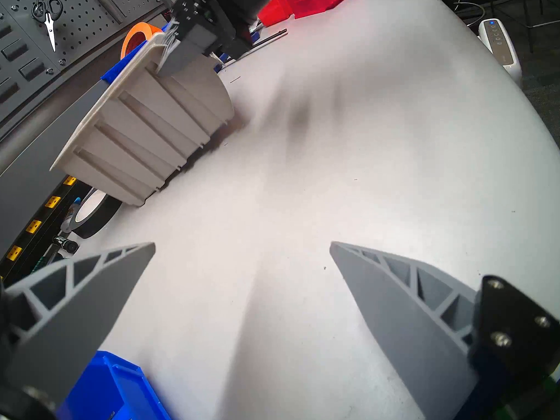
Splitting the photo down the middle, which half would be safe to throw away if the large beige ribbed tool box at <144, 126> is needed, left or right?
right
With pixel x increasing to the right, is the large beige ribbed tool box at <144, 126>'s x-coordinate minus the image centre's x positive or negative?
negative
